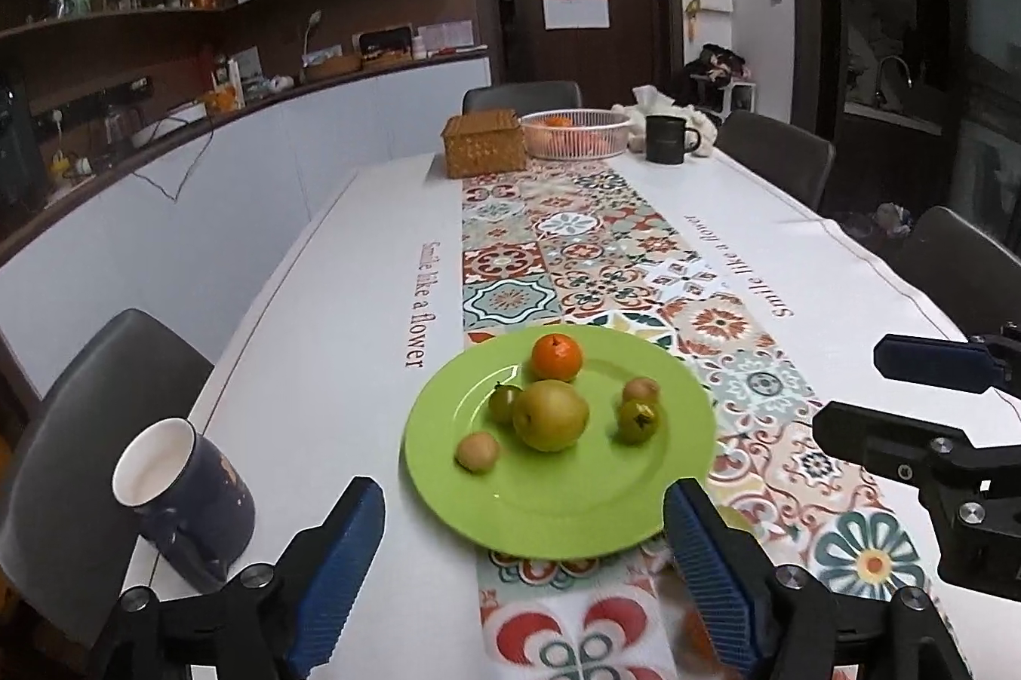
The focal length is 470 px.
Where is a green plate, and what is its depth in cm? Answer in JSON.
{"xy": [585, 499], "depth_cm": 28.7}
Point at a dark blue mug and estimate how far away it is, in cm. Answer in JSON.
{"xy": [187, 492], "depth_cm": 22.2}
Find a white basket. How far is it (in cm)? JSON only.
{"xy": [598, 132], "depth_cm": 85.6}
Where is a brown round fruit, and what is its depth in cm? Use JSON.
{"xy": [476, 451], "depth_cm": 29.9}
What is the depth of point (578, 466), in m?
0.309
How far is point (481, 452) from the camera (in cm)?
29.9
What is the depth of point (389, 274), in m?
0.568
